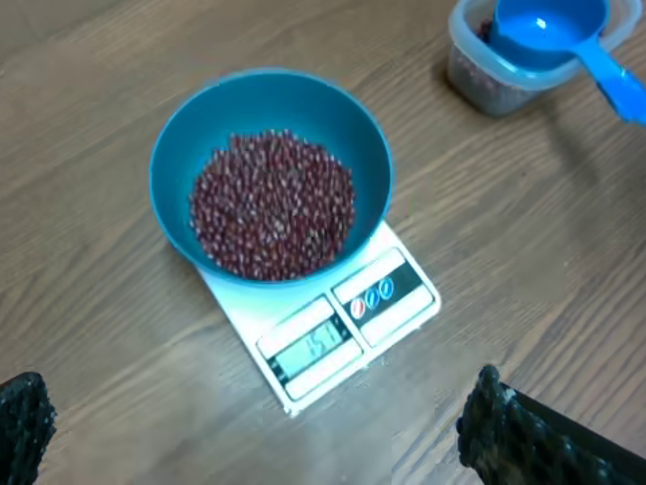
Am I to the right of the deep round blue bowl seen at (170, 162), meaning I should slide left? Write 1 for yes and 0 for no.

1

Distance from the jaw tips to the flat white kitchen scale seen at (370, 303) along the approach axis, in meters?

Approx. 0.222 meters.

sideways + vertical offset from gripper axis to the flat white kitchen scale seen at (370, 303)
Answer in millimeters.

You'd move 85 millimeters to the right and 124 millimeters down.

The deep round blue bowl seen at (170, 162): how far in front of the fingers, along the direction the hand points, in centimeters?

24.8 centimeters forward.

